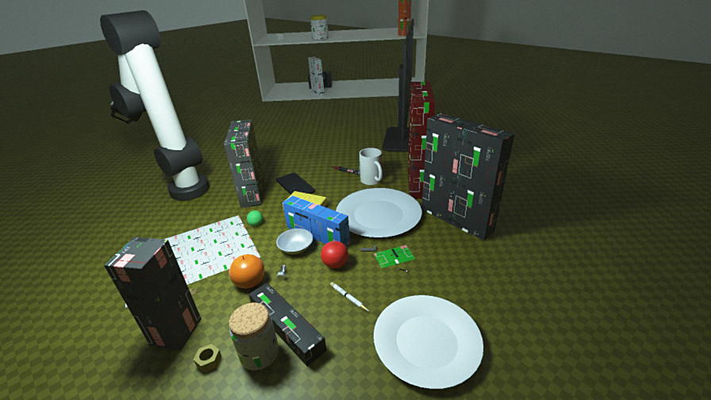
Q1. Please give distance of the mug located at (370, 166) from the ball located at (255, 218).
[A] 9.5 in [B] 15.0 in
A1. [B]

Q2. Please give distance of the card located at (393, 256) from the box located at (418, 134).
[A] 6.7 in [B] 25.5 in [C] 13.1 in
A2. [C]

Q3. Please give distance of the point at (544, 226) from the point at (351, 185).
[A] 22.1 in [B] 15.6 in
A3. [A]

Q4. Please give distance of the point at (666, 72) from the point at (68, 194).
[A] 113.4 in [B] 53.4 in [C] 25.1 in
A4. [A]

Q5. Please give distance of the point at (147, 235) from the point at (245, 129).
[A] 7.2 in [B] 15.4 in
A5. [B]

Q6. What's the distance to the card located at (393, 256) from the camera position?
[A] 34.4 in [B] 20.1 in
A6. [A]

